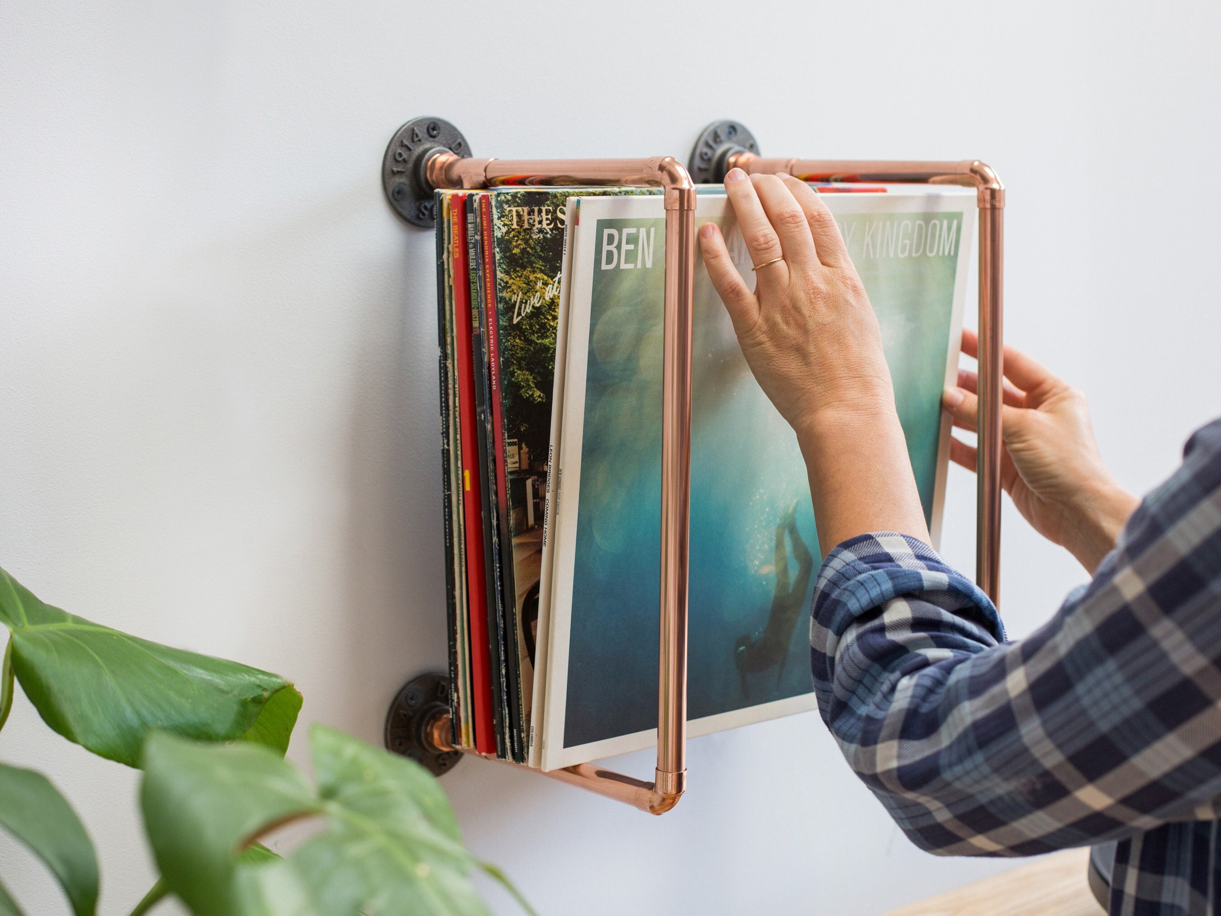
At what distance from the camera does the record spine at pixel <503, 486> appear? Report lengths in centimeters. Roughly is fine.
around 84 centimeters
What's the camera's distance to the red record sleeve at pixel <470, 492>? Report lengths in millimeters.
around 847 millimeters
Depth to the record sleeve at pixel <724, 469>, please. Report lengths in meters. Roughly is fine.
around 0.90 meters
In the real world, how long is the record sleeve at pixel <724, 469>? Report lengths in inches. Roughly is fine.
around 14 inches
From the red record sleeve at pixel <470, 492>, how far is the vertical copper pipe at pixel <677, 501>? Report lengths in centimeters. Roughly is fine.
around 12 centimeters
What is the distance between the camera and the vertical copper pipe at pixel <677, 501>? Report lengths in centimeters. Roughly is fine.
around 81 centimeters
